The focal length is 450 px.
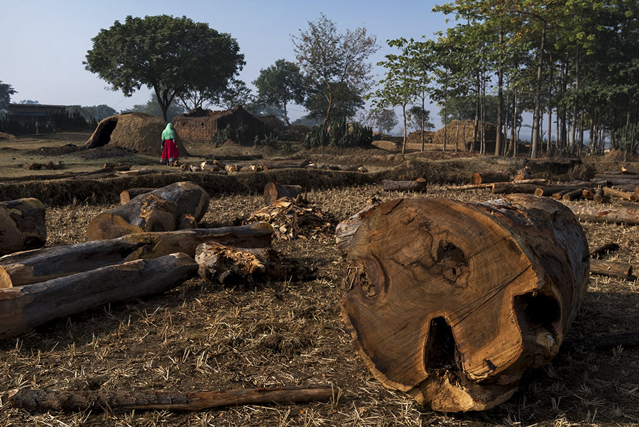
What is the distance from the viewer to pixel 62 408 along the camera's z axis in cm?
232

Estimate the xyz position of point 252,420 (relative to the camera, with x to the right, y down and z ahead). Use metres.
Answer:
(-0.34, 1.06, 2.29)

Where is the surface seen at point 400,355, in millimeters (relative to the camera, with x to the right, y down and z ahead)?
(443, 769, 2426)

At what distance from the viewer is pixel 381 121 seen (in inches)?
2995

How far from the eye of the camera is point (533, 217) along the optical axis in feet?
8.91

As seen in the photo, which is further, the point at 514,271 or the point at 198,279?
the point at 198,279

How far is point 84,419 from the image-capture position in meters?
2.26

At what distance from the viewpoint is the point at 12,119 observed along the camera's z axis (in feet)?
104

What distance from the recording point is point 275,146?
1099 inches

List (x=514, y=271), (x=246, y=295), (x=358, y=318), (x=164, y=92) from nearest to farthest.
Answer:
(x=514, y=271), (x=358, y=318), (x=246, y=295), (x=164, y=92)

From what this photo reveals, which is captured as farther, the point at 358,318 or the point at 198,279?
the point at 198,279

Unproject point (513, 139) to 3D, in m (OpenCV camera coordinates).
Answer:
(12.78, -4.91, 29.42)

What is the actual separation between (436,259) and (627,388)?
4.75ft

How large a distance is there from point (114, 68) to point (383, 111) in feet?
152

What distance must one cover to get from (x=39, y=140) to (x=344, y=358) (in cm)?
2629

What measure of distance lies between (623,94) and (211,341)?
34548 millimetres

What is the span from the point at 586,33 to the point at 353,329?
3581cm

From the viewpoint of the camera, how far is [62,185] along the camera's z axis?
865cm

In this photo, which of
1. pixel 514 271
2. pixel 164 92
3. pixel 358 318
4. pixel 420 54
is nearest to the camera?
pixel 514 271

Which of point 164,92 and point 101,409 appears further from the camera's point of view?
point 164,92

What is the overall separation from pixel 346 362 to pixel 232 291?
160 cm

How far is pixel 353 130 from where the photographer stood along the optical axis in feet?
87.9

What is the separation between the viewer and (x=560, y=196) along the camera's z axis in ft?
34.6
